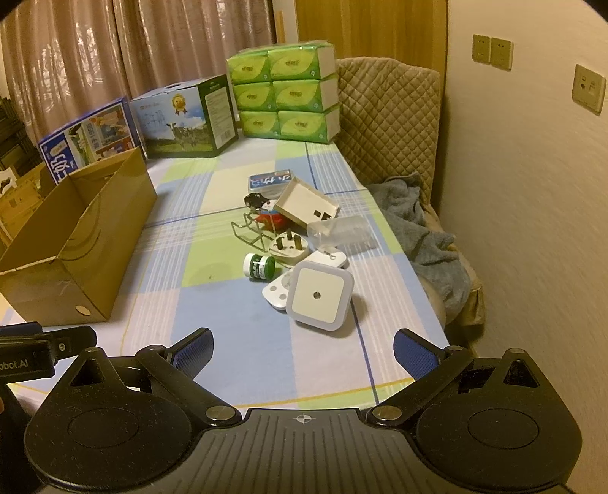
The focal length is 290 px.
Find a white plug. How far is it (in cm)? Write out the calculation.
Pixel: (289, 245)
Edges: (275, 259), (302, 238)
Apparent size = √((302 - 275)² + (259 - 238)²) = 34 px
Actual size ≈ 4.5 cm
Depth = focal length × actual size / apparent size = 290 × 4.5 / 34 = 38.4 cm
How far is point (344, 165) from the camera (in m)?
0.576
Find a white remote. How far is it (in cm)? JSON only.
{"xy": [277, 291], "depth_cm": 33.3}
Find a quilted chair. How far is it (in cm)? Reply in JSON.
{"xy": [388, 114], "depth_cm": 77.2}
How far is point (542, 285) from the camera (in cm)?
55.5
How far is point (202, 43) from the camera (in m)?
1.144
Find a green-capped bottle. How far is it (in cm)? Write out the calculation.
Pixel: (260, 267)
Edges: (243, 266), (276, 269)
Apparent size = √((276 - 243)² + (269 - 266)²) = 33 px
Actual size ≈ 4.2 cm
Depth = focal length × actual size / apparent size = 290 × 4.2 / 33 = 36.9 cm
